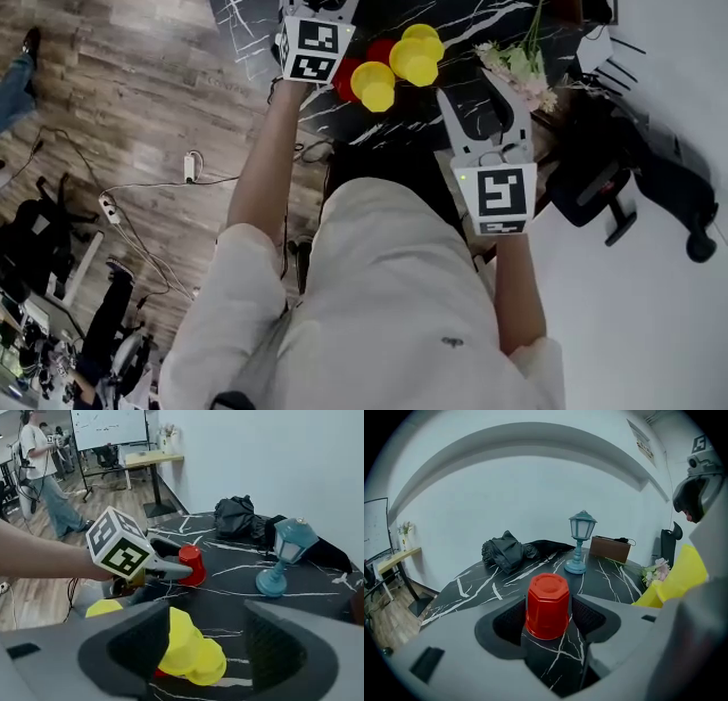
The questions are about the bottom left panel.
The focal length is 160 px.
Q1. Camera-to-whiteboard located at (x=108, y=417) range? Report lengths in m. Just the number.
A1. 1.77

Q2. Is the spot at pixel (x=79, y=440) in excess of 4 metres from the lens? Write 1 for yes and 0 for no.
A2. 0

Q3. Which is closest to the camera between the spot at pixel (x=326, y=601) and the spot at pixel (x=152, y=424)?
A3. spot at pixel (x=326, y=601)

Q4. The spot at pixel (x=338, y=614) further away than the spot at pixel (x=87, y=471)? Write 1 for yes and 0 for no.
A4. 0

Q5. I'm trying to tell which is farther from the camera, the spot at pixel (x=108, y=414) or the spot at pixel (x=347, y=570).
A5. spot at pixel (x=108, y=414)

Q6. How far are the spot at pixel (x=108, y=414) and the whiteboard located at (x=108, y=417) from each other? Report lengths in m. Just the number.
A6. 0.05

